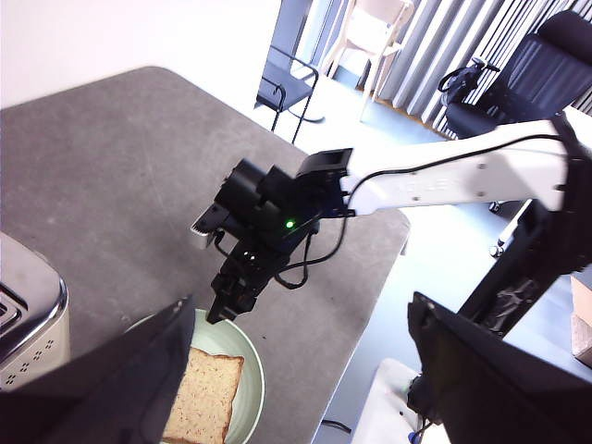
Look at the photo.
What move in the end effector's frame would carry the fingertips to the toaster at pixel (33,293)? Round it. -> Left by 24 centimeters, down by 12 centimeters, forward by 22 centimeters.
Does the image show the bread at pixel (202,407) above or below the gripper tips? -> Below.
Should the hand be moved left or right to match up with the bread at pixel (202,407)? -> Left.
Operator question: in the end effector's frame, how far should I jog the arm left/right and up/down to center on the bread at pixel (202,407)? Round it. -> Left by 11 centimeters, down by 29 centimeters.
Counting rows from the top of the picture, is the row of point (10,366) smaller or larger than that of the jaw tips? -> Larger.
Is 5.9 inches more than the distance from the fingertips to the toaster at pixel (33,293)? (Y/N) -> N.
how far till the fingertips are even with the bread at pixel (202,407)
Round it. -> 26 centimeters.
